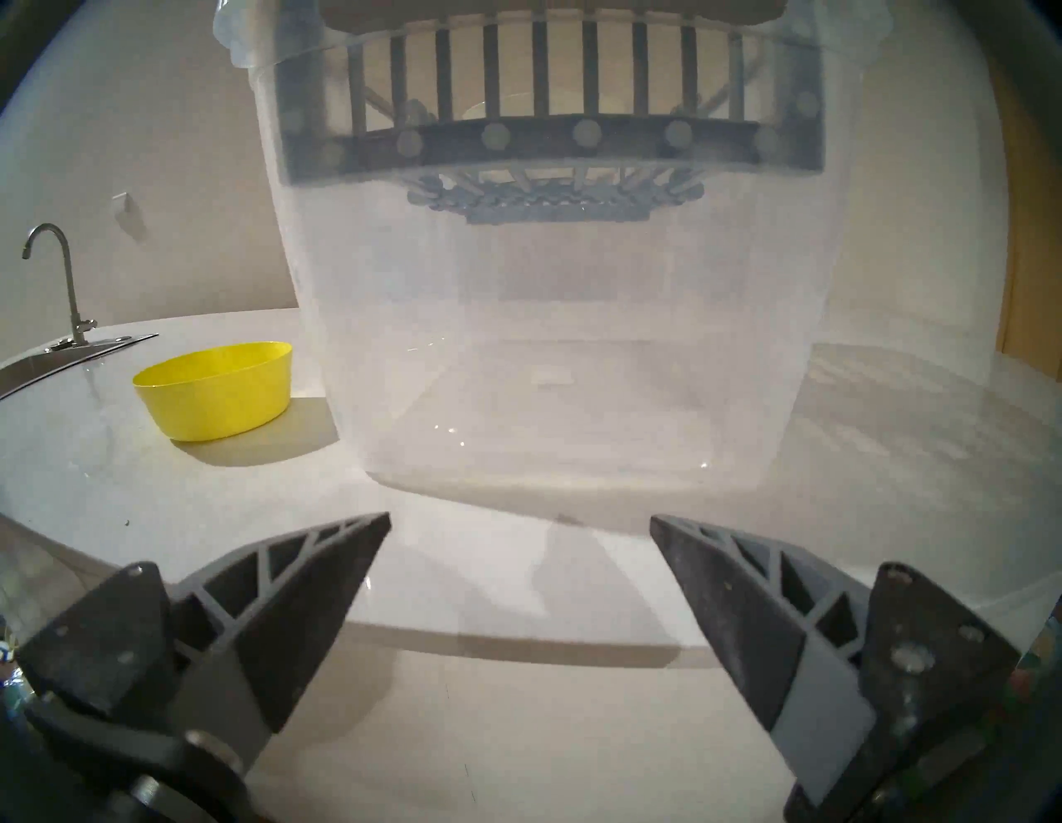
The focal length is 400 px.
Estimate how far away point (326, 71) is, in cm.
12.6
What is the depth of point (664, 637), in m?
0.123
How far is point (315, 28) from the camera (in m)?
0.115
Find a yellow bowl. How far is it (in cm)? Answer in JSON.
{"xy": [226, 390], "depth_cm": 24.3}
